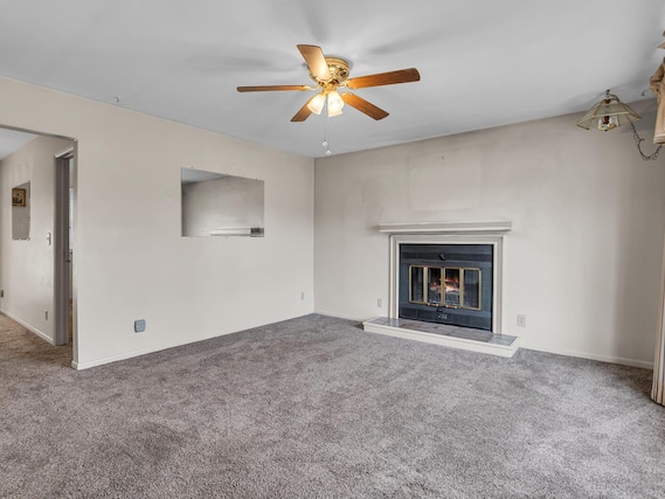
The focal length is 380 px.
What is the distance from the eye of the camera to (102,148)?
10.9 feet

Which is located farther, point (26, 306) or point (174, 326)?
point (26, 306)

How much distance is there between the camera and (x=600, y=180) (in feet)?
11.7

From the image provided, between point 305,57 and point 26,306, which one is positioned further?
point 26,306

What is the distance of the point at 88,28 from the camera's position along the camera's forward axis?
7.06 ft

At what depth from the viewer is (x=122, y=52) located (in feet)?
7.95

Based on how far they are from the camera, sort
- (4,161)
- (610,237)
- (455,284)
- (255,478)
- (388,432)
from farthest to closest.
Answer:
(4,161) → (455,284) → (610,237) → (388,432) → (255,478)

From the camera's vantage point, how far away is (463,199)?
438 cm

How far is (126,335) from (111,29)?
257 centimetres

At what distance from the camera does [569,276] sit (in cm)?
374

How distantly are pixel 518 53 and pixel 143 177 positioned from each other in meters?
3.30

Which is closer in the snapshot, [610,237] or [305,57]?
[305,57]

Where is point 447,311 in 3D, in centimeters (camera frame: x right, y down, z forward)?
(134, 73, 448)

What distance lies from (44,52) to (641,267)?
194 inches

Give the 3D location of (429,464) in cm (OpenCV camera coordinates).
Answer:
(49, 109, 192)

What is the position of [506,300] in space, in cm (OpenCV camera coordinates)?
(186, 55, 409)

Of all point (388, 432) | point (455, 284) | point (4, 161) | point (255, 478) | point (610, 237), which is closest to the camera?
point (255, 478)

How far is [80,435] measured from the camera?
2127 mm

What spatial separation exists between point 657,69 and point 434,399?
2.78 m

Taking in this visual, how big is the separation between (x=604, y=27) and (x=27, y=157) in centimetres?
592

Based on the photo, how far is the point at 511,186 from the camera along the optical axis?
4053mm

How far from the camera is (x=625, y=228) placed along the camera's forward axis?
347 centimetres

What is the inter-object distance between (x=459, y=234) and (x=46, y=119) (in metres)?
4.10
